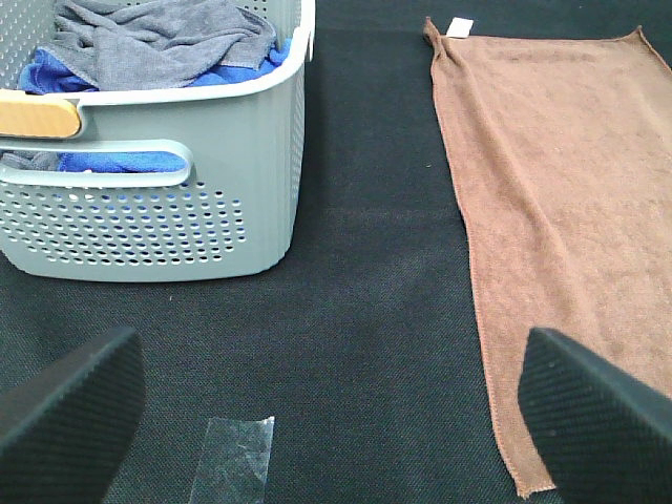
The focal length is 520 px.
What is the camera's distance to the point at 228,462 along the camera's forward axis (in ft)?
1.11

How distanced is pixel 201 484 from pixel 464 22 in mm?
650

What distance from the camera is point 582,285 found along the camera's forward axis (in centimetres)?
44.2

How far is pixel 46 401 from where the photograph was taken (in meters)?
0.08

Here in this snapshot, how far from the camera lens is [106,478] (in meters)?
0.10

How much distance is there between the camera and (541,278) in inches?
17.45

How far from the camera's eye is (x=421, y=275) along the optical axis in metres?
0.44

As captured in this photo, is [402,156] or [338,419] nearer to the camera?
[338,419]

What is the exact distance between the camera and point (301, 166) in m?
0.52

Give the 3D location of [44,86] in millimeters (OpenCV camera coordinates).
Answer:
(-268, -132, 486)

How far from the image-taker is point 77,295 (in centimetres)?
41.5

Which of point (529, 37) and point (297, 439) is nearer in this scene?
point (297, 439)

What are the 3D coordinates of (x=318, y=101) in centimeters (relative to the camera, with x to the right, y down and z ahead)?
(-1.7, -14.7, 59.6)

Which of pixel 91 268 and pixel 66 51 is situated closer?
pixel 91 268

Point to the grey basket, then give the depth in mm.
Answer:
[158,210], 350 mm

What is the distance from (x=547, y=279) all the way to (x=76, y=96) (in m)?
0.37

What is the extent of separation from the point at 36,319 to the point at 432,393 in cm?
30.3

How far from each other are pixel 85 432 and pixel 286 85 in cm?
24.1
